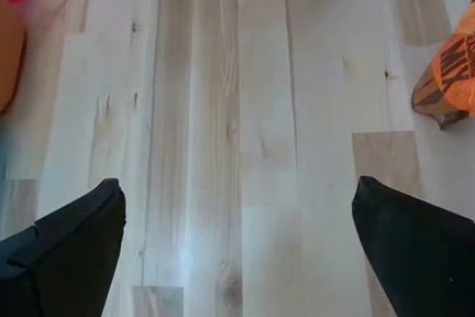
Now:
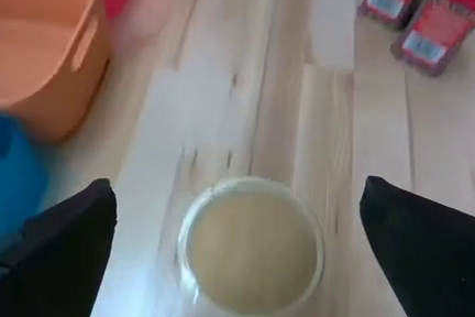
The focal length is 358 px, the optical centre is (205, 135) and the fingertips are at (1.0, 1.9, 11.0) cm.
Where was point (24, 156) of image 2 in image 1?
out of view
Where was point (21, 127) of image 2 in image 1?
out of view
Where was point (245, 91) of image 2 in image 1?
[144, 37]
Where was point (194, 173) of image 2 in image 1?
[108, 119]
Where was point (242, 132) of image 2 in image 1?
[144, 74]
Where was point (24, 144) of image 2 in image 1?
out of view
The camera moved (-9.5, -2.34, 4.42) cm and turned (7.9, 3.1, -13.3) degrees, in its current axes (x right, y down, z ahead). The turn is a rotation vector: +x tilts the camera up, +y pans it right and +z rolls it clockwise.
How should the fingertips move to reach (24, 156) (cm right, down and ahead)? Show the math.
Same point in image 1: out of view, so can't triangulate
Depth by eye ≈ 23.1 cm
Right of the camera = (x - centre x) · depth / focal length = (24 - 205) · 23.1 / 358 = -11.7 cm
Down from the camera = (y - centre y) · depth / focal length = (156 - 135) · 23.1 / 358 = 1.4 cm
Offset = (right, down, depth) - fingertips = (-11.7, 1.4, 23.1) - (1.0, 1.9, 11.0) = (-12.7, -0.5, 12.1) cm
If I closed now, would that point be between the fingertips? no
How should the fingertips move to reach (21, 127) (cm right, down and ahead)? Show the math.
Same point in image 1: out of view, so can't triangulate
Depth by eye ≈ 23.9 cm
Right of the camera = (x - centre x) · depth / focal length = (21 - 205) · 23.9 / 358 = -12.3 cm
Down from the camera = (y - centre y) · depth / focal length = (127 - 135) · 23.9 / 358 = -0.5 cm
Offset = (right, down, depth) - fingertips = (-12.3, -0.5, 23.9) - (1.0, 1.9, 11.0) = (-13.3, -2.4, 12.9) cm
If I closed now, would that point be between the fingertips? no
